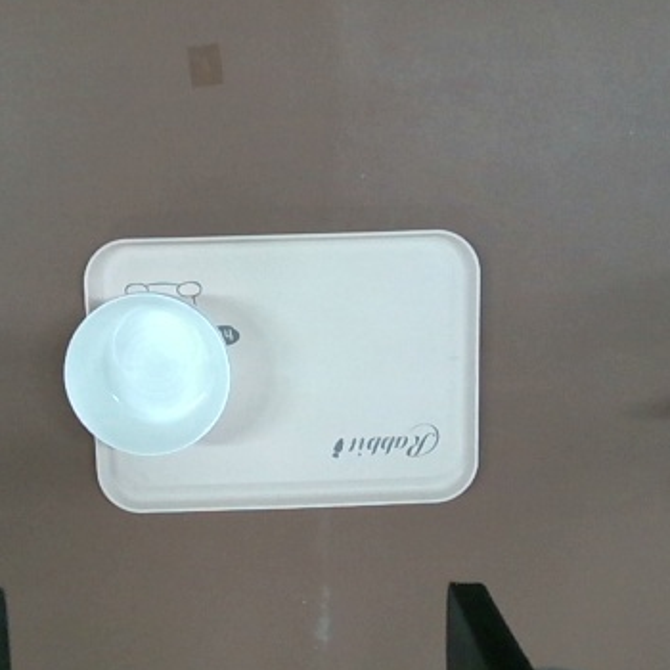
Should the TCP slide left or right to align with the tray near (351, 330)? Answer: Relative to the gripper, the tray is on the right.
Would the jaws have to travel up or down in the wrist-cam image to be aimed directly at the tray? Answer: For the fingers to point right at the tray, the wrist-cam view says move up.
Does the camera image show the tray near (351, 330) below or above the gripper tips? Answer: The tray near (351, 330) appears above the gripper tips in the camera image.
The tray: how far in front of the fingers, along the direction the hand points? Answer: For the fingertips to be even with the tray, the arm must advance 42.4 cm.
